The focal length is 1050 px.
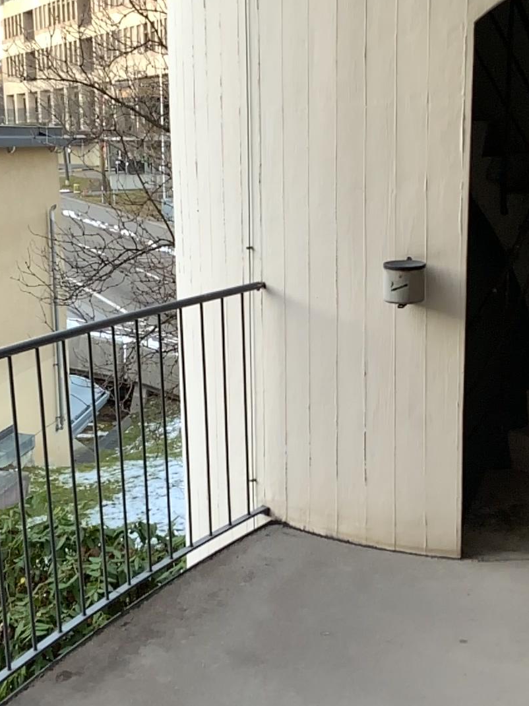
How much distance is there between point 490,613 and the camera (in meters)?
3.57

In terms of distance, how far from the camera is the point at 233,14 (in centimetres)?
417

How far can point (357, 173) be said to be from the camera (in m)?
3.91

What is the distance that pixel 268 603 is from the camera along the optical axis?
3659 mm

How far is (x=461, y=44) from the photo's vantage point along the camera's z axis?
12.0 feet

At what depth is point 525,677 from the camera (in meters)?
3.15

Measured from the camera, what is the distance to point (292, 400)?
4.25m

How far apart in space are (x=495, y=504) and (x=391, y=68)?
1.98 metres

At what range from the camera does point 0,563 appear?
3.11 m

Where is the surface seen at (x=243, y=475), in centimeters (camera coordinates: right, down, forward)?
(-9, 54, 466)

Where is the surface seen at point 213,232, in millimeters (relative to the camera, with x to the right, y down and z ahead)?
(-214, -509, 4426)

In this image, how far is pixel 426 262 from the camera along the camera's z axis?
3854mm

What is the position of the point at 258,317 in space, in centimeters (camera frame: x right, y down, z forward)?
(-3, -15, 433)

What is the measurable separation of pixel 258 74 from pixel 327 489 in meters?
1.68
